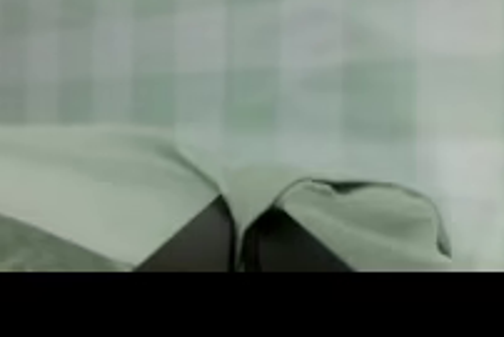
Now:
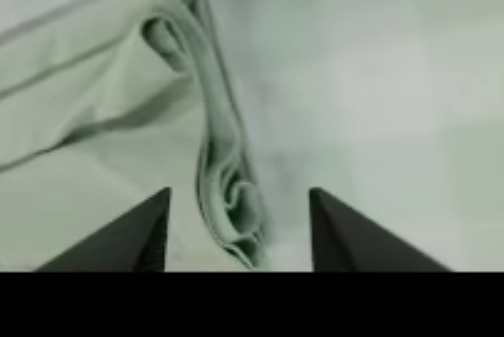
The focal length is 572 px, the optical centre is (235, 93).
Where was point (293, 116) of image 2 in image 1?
out of view
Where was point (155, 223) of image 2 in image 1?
on the gripper
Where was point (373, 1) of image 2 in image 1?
out of view
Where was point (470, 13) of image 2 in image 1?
out of view
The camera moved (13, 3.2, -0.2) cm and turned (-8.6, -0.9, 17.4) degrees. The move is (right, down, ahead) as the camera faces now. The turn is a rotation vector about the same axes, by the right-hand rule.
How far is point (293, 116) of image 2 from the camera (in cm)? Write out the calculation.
Match in image 1: out of view, so can't triangulate
Estimated depth ≈ 28.6 cm
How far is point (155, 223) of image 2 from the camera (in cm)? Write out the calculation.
Match in image 1: it moves with the camera, so can't triangulate
Estimated depth ≈ 16.7 cm
